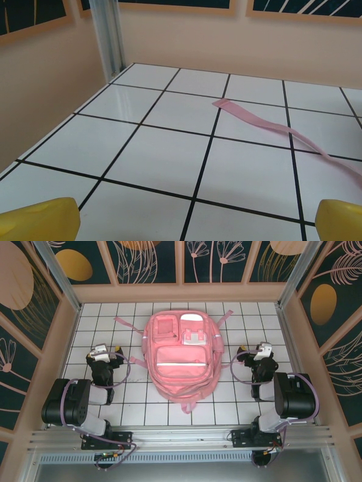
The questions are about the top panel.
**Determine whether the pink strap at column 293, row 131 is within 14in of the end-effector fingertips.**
Yes

